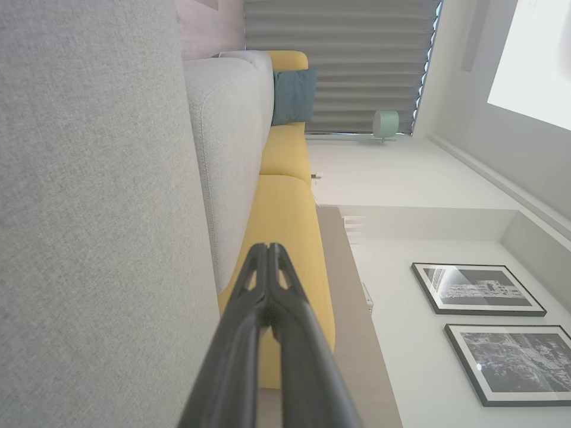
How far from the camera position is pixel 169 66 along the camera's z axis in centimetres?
31.1

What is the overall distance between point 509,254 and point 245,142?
7.100 feet

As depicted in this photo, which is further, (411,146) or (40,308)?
(411,146)

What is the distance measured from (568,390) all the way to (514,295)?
586 millimetres

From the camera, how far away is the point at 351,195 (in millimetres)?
2258

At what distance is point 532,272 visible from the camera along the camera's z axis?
76.10 inches

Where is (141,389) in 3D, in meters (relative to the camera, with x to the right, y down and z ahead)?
(-0.124, 0.153, 0.234)

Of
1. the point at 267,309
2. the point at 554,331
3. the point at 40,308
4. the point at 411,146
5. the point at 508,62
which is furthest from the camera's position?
the point at 411,146

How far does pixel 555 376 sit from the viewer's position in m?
1.269

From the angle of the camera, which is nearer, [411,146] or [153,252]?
[153,252]

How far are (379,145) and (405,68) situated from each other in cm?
94.0

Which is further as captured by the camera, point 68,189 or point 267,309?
point 68,189

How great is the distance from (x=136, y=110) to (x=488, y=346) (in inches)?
69.14

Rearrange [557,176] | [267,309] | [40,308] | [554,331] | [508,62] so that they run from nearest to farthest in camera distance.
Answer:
[267,309], [40,308], [554,331], [557,176], [508,62]

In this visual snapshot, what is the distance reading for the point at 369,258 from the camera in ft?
6.622

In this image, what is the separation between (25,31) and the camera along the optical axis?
129mm

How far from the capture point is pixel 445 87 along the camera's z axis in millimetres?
3472

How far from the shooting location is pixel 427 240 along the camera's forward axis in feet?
7.325

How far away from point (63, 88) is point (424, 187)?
102.52 inches

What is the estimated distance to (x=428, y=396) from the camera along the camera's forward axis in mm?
1197

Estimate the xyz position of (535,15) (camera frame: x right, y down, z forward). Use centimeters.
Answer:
(196.3, -156.0, 233.8)

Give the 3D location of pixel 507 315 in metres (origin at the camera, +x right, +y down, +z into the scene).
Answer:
(1.201, 0.553, 1.588)

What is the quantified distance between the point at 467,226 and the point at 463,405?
1.377 m
